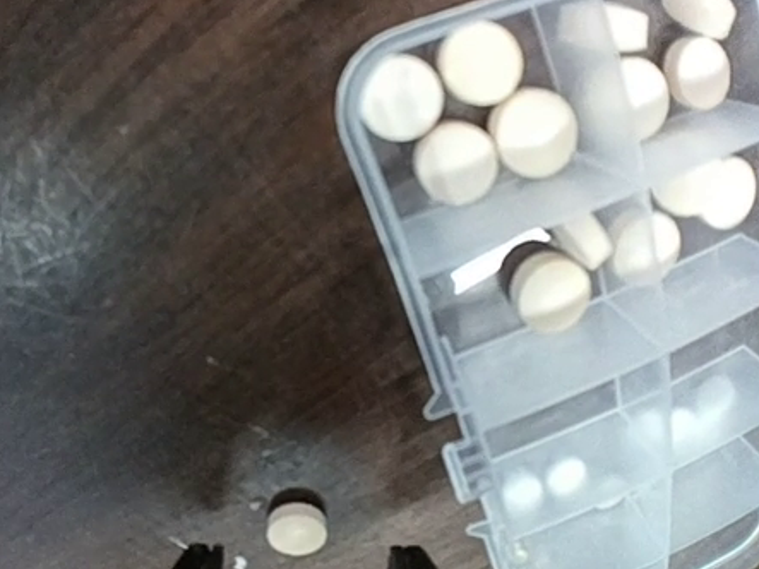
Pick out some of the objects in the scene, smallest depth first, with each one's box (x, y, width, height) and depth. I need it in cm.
white round pill: [557, 2, 92, 51]; 6.6 cm
white round pill: [663, 36, 69, 74]; 7.0 cm
white round pill: [437, 21, 87, 85]; 7.0 cm
white round pill: [620, 57, 50, 84]; 7.1 cm
white round pill: [610, 209, 72, 75]; 7.2 cm
white round pill: [360, 53, 84, 89]; 7.3 cm
white round pill: [488, 87, 89, 91]; 7.3 cm
white round pill: [413, 120, 86, 84]; 7.6 cm
white round pill: [651, 159, 70, 59]; 7.6 cm
white round pill: [699, 156, 58, 74]; 7.6 cm
white round pill: [552, 214, 61, 57]; 7.8 cm
white round pill: [509, 250, 82, 82]; 8.2 cm
white round pill: [696, 374, 41, 51]; 9.0 cm
white round pill: [670, 406, 31, 46]; 9.1 cm
white round pill: [547, 456, 41, 41]; 9.9 cm
white round pill: [502, 470, 41, 44]; 10.0 cm
white round pill: [267, 502, 62, 55]; 10.1 cm

